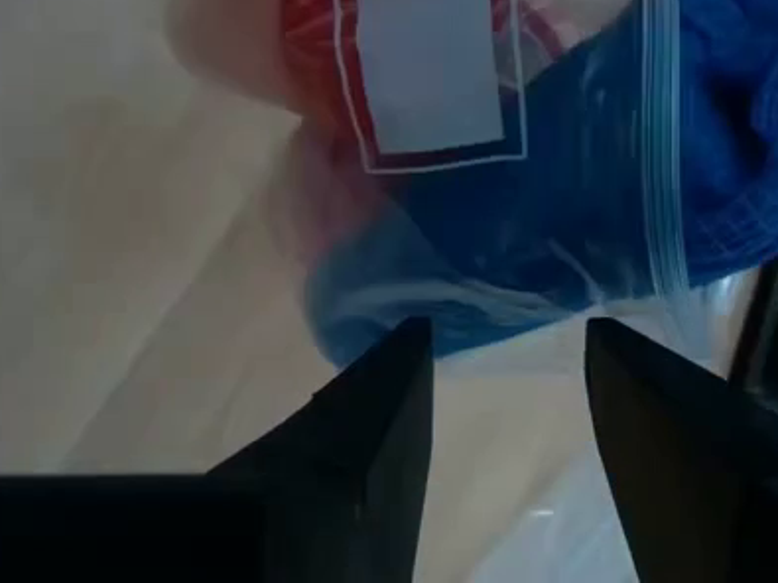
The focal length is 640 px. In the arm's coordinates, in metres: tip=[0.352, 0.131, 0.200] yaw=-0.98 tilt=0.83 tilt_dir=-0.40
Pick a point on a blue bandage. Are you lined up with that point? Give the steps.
Blue bandage: pixel (759, 93)
Going straight down, the gripper lands at: (142, 299)
Offset right in the picture: about 0.019 m
Offset up in the picture: about 0.039 m
Picture right, in the arm's axes = (cos(yaw), sin(yaw)) = (cos(-0.98), sin(-0.98)) = (0.557, -0.830)
Picture up, in the arm's axes = (-sin(yaw), cos(yaw)) = (0.830, 0.557)
Move = offset right * picture right + offset up * picture up = 0.019 * (0.557, -0.830) + 0.039 * (0.830, 0.557) = (0.043, 0.006) m
Target = tip + move = (0.352, 0.131) + (0.043, 0.006) = (0.395, 0.137) m
Distance to move = sqrt(0.043^2 + 0.006^2) = 0.043 m
Lined up (within 0.02 m)? 0.043 >= 0.02, so no
